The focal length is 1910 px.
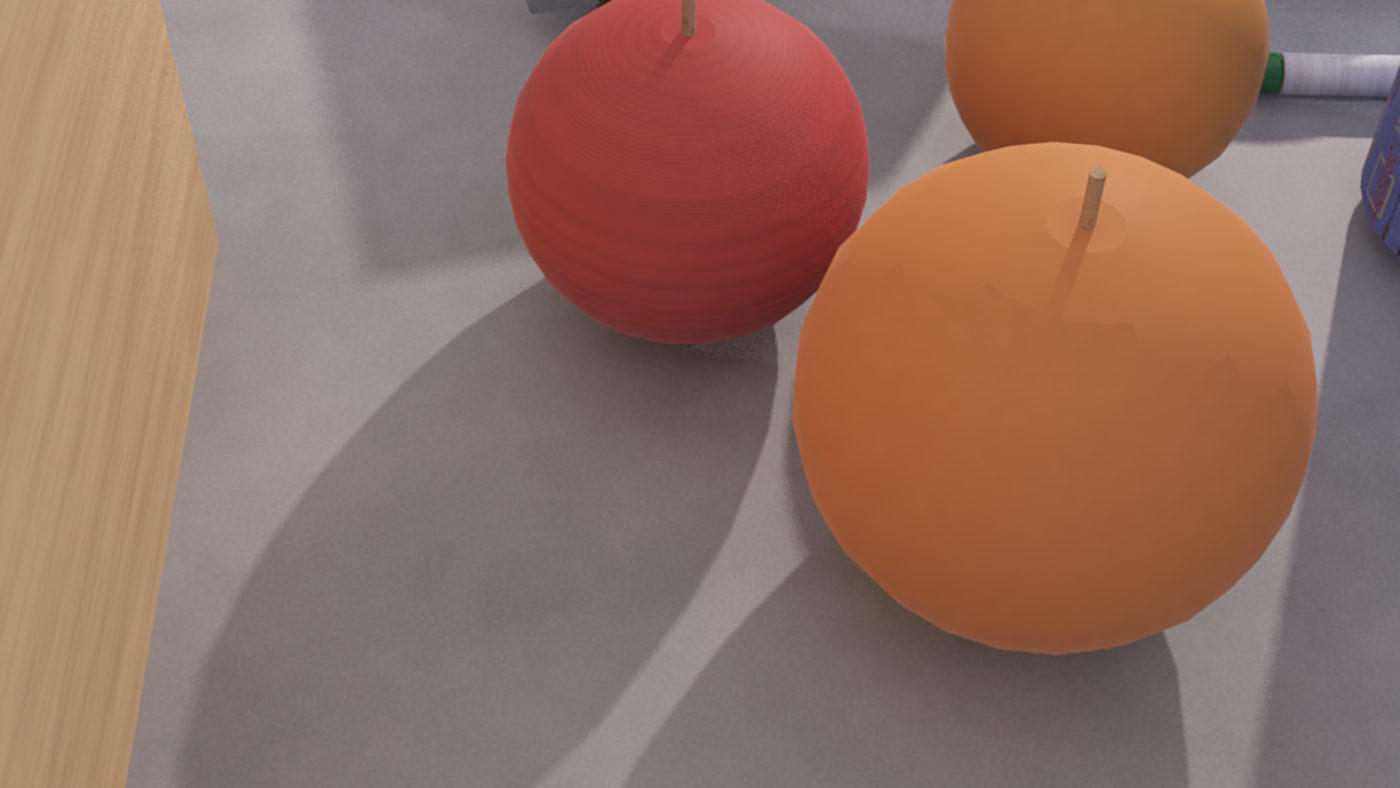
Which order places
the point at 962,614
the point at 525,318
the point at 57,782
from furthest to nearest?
1. the point at 525,318
2. the point at 962,614
3. the point at 57,782

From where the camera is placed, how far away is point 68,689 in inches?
10.79

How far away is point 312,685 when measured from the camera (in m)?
0.316

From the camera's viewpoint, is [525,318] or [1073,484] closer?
[1073,484]

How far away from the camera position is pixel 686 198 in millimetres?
324

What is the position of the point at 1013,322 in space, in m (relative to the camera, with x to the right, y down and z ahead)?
(0.045, -0.010, 0.272)

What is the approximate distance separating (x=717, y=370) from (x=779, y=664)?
0.067 m

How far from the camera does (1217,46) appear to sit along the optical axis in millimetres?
356

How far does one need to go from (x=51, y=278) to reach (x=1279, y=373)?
0.178m

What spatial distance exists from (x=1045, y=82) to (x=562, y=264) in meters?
0.098

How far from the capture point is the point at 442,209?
15.45 inches

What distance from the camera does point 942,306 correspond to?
277mm

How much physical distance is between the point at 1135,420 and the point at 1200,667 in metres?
0.070

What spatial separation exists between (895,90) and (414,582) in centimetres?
16.3

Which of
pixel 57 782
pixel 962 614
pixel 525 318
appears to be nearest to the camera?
pixel 57 782

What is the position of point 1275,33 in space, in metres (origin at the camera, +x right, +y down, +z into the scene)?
(0.131, -0.082, 0.434)

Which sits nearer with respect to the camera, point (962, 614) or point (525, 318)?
point (962, 614)

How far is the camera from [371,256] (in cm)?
38.3

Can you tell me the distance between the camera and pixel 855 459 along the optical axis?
286 mm

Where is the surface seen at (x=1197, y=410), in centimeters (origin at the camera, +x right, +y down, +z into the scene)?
(7.1, 0.2, 27.1)

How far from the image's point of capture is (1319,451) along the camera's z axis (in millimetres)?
352

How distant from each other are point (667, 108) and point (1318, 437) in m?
0.136
